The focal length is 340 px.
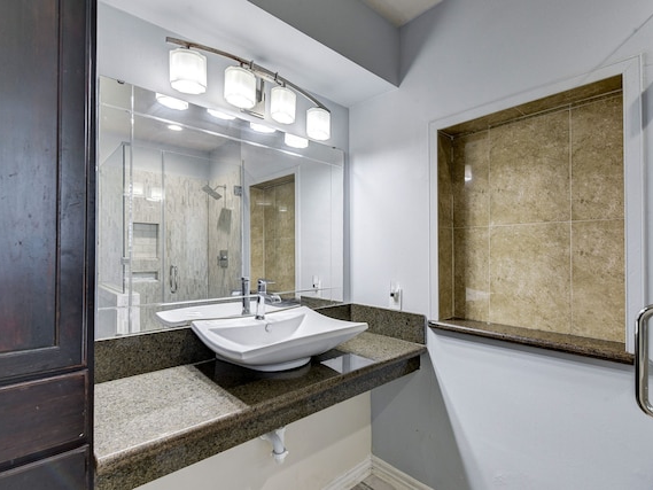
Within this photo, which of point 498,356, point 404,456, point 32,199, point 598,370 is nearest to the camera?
point 32,199

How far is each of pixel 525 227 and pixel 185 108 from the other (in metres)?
1.63

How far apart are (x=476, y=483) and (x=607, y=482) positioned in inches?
20.5

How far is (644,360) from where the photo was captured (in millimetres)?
994

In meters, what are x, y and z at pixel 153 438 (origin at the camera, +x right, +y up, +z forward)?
(-0.45, -0.50, 0.86)

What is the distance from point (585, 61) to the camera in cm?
128

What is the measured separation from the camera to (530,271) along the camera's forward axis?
1.59 metres

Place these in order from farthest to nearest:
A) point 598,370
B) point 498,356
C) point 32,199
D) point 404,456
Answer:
point 404,456
point 498,356
point 598,370
point 32,199

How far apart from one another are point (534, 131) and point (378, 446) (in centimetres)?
188

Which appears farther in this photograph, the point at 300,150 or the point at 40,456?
the point at 300,150

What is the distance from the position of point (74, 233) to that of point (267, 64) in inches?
51.6

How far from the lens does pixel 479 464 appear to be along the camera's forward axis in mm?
1553

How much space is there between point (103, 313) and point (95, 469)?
1.95ft

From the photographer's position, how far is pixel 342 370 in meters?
1.39

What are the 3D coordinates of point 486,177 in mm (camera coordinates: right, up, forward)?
(817, 348, 1750)

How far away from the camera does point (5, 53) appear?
0.62 metres

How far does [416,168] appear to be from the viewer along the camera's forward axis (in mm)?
1783

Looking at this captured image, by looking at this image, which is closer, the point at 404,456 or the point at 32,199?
the point at 32,199

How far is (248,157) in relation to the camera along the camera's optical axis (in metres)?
1.64

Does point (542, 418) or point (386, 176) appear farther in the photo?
point (386, 176)

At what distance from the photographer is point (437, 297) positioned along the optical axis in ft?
5.60

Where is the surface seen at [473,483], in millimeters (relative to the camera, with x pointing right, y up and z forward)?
(677, -1104, 1572)

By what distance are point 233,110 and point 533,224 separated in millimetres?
1496
